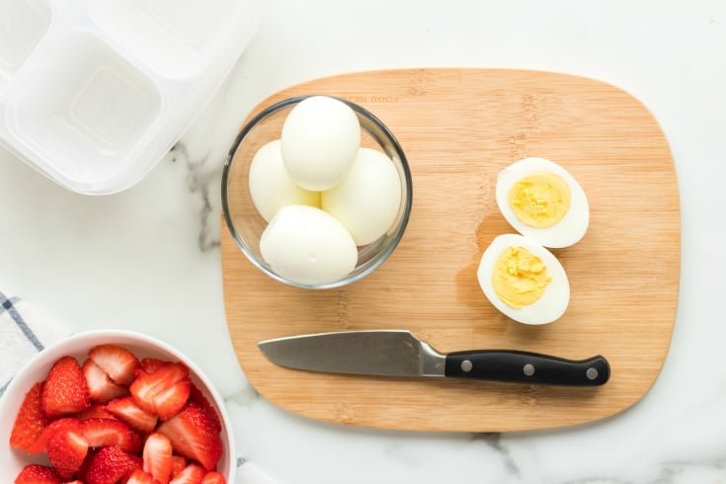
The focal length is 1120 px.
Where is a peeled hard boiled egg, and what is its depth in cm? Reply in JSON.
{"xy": [543, 201], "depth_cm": 61.0}
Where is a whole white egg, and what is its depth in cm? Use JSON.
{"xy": [308, 246], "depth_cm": 56.1}
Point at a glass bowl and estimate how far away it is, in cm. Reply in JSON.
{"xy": [257, 224], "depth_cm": 62.0}
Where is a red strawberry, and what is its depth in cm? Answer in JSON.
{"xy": [29, 420], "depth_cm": 61.4}
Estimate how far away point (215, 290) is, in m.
0.648
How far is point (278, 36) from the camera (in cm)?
64.0
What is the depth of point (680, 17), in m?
0.639
